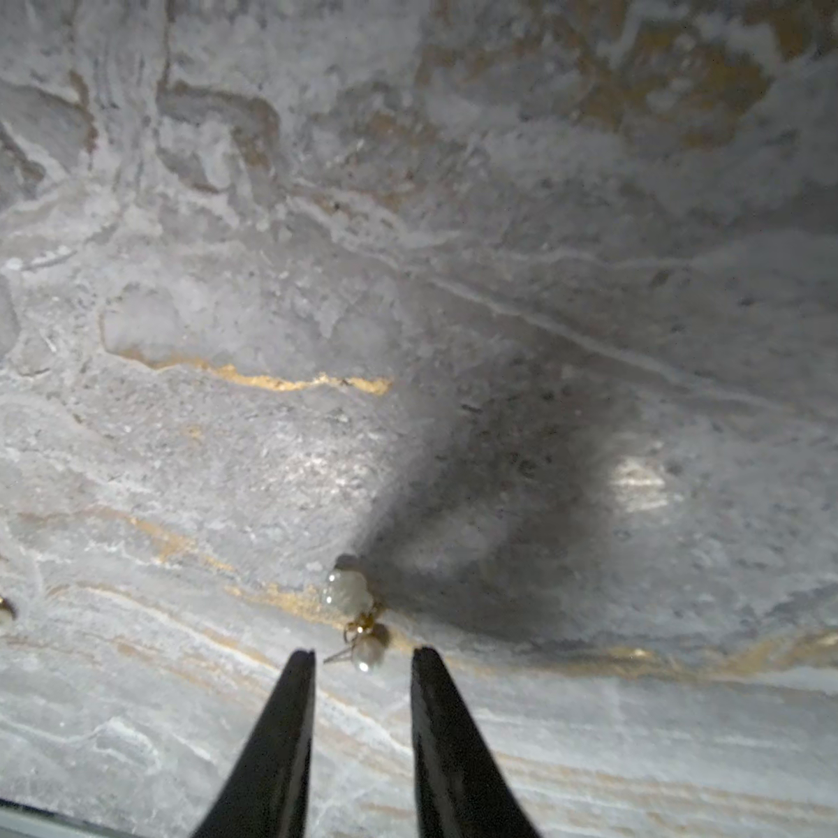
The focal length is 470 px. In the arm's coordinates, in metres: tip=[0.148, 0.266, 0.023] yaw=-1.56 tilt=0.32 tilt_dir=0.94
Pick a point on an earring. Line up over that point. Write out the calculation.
Earring: pixel (348, 588)
Where the gripper would land: (391, 616)
Offset right in the image ≈ -0.011 m
Offset up in the image ≈ 0.005 m
Image right, in the arm's axes = (cos(yaw), sin(yaw)) = (cos(-1.56), sin(-1.56)) = (0.011, -1.000)
Image up, in the arm's axes = (-sin(yaw), cos(yaw)) = (1.000, 0.011)
Move = offset right * image right + offset up * image up = -0.011 * (0.011, -1.000) + 0.005 * (1.000, 0.011) = (0.005, 0.011) m
Target = tip + move = (0.148, 0.266) + (0.005, 0.011) = (0.153, 0.277) m
Length of the move = sqrt(0.005^2 + 0.011^2) = 0.012 m
Lined up before moving (within 0.02 m)? 0.012 < 0.02, so yes
